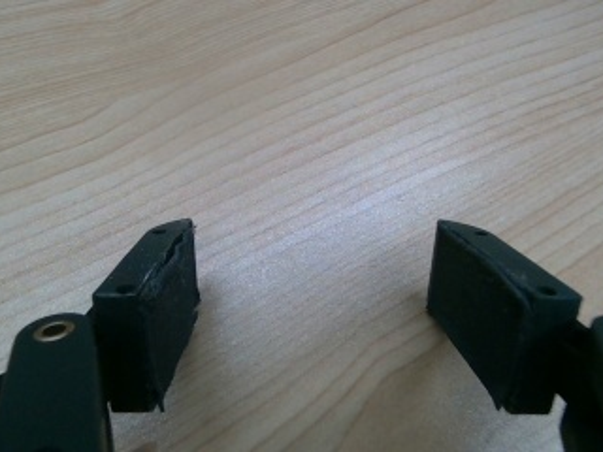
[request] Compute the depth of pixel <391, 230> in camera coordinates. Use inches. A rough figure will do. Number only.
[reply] 5
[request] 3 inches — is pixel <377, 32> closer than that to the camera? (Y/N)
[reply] N
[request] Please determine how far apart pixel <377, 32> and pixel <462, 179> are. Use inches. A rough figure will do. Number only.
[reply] 3
